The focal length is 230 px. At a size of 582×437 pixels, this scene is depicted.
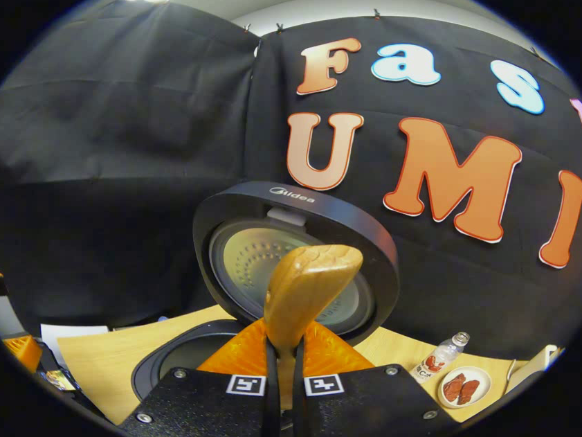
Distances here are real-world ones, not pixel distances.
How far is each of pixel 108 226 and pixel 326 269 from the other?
1045mm

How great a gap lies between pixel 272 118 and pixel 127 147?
2.191ft

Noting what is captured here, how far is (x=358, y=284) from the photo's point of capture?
172mm

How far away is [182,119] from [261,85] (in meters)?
0.396

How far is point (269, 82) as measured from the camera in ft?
2.420

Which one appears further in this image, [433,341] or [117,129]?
[117,129]

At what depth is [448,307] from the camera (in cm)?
47.4

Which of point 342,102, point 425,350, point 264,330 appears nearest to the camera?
point 264,330

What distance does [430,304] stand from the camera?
1.686 ft

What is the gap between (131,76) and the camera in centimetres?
61.5

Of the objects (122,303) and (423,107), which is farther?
(122,303)

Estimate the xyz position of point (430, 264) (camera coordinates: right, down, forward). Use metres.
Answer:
(0.393, 0.148, 0.523)

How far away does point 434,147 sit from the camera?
0.478 m

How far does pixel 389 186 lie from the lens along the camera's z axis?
581mm

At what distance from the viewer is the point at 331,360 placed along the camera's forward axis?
8.5 cm

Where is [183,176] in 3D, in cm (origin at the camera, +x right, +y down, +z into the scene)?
(-49.4, -22.0, 91.3)

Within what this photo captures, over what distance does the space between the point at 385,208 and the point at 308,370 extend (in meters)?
0.595

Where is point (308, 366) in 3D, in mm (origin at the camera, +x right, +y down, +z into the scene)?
(9, 78, 81)

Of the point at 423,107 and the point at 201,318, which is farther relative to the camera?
the point at 201,318

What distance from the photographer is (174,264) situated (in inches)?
42.86

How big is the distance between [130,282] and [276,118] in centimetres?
109.1

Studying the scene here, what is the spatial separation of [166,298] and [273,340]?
125.7cm

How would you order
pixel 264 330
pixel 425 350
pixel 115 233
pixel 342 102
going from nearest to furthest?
pixel 264 330
pixel 425 350
pixel 342 102
pixel 115 233
